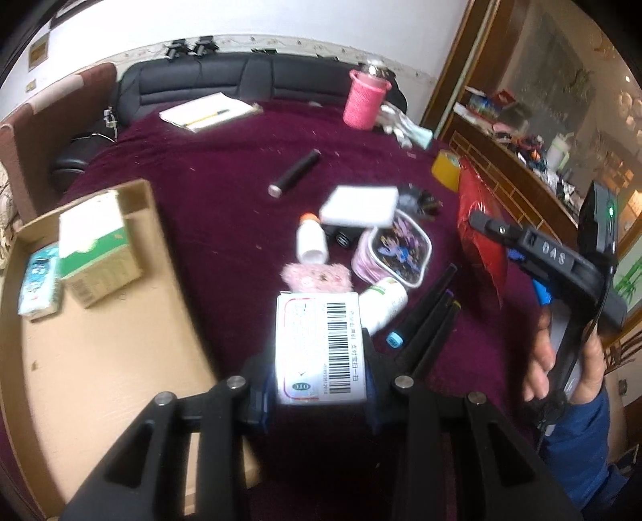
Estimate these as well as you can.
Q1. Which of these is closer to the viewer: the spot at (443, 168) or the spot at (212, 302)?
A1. the spot at (212, 302)

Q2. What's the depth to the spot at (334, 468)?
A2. 13.4 cm

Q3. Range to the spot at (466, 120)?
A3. 102.9 cm

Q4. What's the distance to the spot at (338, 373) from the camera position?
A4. 8.9 cm

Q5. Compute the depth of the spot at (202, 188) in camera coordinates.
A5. 27.8 cm

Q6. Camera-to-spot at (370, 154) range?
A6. 44.2 cm

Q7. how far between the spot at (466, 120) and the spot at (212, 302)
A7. 152.3 cm

